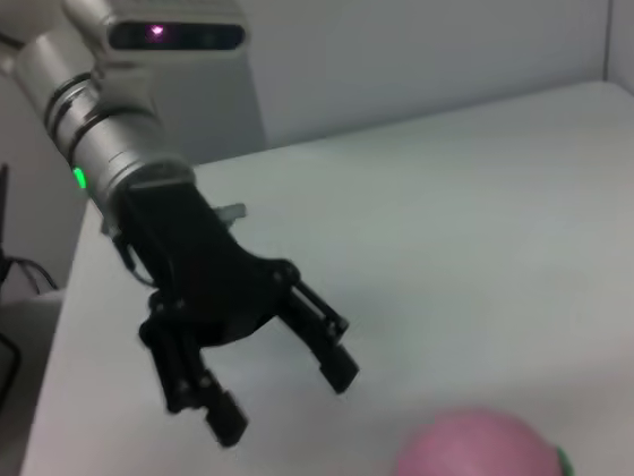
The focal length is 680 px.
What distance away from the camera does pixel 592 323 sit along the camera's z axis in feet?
1.562

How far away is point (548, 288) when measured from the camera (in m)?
0.512

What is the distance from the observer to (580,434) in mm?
407

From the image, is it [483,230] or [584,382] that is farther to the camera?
[483,230]

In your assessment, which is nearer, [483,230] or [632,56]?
[483,230]

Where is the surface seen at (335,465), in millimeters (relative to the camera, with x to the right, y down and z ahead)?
(11, 137, 419)

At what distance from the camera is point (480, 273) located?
21.20 inches

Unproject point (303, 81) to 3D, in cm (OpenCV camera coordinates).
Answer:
(-1.4, -17.1, 74.5)

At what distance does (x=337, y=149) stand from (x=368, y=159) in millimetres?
44

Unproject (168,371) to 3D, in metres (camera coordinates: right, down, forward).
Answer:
(-0.065, 0.058, 0.304)

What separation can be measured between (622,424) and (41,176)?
3.278ft

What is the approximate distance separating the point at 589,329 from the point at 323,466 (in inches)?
8.08

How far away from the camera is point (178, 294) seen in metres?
0.311

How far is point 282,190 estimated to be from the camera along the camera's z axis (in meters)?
0.692

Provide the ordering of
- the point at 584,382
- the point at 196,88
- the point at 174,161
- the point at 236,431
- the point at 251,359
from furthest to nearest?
1. the point at 196,88
2. the point at 251,359
3. the point at 584,382
4. the point at 174,161
5. the point at 236,431

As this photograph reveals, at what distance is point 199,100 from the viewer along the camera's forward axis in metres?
1.090

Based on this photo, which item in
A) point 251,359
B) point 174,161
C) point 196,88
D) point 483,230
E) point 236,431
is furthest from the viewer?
point 196,88

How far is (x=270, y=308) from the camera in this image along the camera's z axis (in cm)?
34.1

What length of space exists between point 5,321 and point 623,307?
780 millimetres

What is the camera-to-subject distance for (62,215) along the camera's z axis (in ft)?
3.921

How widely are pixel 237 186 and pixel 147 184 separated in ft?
1.174

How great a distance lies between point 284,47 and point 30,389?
497mm
